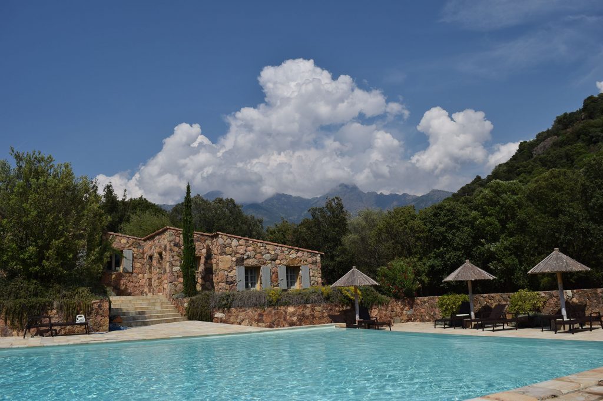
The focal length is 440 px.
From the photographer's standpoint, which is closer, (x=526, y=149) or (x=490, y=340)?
(x=490, y=340)

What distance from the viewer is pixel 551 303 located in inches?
588

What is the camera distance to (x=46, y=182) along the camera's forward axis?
15773 millimetres

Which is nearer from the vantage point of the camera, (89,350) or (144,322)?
(89,350)

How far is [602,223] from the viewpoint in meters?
20.2

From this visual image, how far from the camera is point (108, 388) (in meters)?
7.64

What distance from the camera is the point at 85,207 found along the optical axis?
16766 mm

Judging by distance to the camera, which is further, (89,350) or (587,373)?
(89,350)

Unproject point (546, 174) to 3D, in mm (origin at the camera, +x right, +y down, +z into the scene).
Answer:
(13990, -1461, 24844)

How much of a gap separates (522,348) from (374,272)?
19089 millimetres

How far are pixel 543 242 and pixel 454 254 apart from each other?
174 inches

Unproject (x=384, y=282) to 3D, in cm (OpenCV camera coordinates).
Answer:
(389, 383, 2033)

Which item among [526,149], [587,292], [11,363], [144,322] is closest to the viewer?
[11,363]

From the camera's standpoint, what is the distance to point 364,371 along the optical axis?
8.52 m

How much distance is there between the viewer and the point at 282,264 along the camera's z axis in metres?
22.4

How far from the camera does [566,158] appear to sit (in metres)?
39.9

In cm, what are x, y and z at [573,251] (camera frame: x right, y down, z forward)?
(1316, 249, 2105)

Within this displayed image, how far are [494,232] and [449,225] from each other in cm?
268

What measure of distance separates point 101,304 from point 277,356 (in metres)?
7.84

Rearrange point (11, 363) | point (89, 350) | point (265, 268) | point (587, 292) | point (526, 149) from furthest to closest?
1. point (526, 149)
2. point (265, 268)
3. point (587, 292)
4. point (89, 350)
5. point (11, 363)

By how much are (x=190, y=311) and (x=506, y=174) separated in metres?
38.5

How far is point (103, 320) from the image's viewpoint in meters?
15.3

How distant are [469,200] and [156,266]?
73.6 feet
